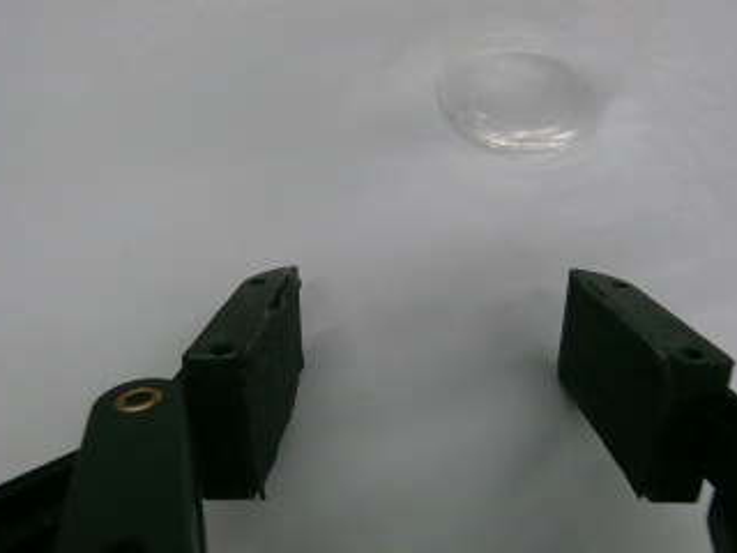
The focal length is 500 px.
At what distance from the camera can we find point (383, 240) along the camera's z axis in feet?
0.418

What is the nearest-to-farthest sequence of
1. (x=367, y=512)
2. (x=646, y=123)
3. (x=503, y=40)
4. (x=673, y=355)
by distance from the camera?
(x=673, y=355), (x=367, y=512), (x=646, y=123), (x=503, y=40)

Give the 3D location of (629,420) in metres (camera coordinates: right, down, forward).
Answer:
(0.038, 0.021, 0.071)

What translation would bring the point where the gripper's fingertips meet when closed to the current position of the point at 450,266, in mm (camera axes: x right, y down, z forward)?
(7, -10, 10)

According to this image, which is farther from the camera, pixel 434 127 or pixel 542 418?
pixel 434 127

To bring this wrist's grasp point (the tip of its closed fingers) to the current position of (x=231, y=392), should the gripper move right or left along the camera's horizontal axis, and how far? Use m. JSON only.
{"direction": "left", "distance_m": 0.031}

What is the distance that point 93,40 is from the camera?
0.173m

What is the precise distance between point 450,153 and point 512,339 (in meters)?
0.058

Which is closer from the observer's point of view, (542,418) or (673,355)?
(673,355)

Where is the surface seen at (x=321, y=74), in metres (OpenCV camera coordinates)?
(-0.015, -0.065, 0.161)

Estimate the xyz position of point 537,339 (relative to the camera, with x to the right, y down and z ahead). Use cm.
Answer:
(3.9, 1.4, 11.3)

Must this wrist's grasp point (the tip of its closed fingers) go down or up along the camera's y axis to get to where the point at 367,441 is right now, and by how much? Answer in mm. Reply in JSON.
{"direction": "down", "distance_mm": 26}

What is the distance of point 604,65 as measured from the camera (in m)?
0.161

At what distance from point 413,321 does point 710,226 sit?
0.274ft

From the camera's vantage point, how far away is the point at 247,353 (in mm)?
67

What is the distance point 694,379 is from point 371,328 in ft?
0.220

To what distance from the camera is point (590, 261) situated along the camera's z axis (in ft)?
0.403

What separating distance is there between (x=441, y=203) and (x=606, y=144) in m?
0.055

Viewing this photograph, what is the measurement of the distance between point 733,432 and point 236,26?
0.181m

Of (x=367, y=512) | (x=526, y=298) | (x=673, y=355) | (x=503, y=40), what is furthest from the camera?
(x=503, y=40)

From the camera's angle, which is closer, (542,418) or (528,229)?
(542,418)

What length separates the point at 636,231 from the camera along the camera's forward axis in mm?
127

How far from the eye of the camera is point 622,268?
4.80 inches

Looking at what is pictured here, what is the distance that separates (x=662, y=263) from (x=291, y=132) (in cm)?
10.7

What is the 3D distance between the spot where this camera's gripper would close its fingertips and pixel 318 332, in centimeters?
2.5

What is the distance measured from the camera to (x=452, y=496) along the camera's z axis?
0.317 feet

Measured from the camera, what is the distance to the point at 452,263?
12.4cm
